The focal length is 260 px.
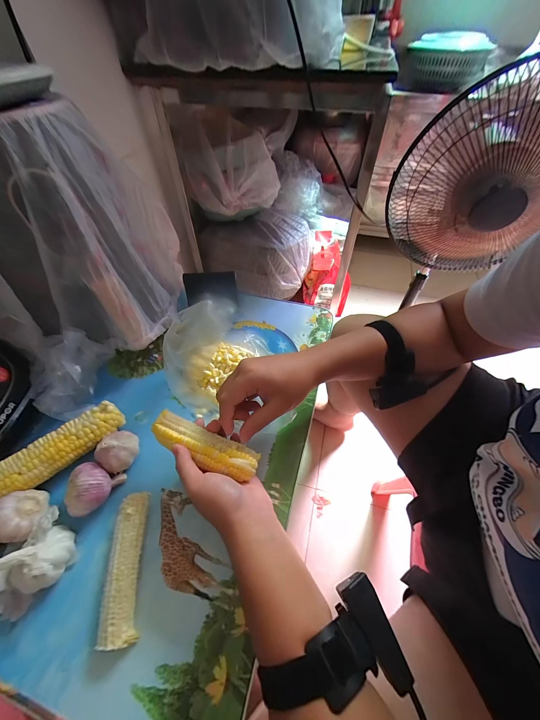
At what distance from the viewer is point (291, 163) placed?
1.12 metres

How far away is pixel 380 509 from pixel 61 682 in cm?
72.1

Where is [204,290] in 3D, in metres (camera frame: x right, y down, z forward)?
(-0.130, -0.138, 0.521)

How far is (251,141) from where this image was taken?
70.3 centimetres

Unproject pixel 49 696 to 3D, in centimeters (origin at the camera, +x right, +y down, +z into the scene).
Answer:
(-19.6, 29.9, 23.4)

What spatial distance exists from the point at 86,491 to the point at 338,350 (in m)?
0.33

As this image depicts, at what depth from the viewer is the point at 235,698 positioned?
0.762 ft

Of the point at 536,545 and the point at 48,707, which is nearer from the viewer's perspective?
the point at 536,545

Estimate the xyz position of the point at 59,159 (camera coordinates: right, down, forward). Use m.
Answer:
(-0.239, -0.227, 0.295)

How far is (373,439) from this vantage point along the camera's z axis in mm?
831

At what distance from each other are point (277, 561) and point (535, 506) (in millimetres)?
202

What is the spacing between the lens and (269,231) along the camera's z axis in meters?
0.81

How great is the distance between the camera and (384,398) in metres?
0.36

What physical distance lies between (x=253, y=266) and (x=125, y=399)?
1.920ft

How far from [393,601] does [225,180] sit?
3.702ft

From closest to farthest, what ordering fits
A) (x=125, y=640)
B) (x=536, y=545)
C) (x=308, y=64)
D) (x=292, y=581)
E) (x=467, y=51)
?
1. (x=536, y=545)
2. (x=292, y=581)
3. (x=125, y=640)
4. (x=308, y=64)
5. (x=467, y=51)

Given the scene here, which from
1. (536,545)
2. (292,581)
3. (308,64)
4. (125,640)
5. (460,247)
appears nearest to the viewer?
(536,545)

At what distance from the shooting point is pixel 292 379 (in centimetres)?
30.0

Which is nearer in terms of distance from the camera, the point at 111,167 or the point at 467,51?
the point at 111,167

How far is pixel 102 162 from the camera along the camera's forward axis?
34.4cm

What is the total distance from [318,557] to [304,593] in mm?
546

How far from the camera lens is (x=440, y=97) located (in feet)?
3.72
